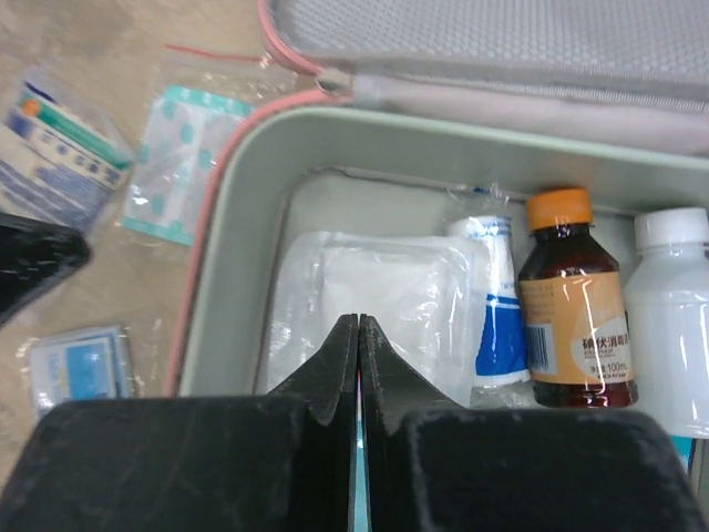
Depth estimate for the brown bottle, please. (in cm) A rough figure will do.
Roughly 19cm.
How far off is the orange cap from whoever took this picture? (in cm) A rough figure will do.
Roughly 20cm.
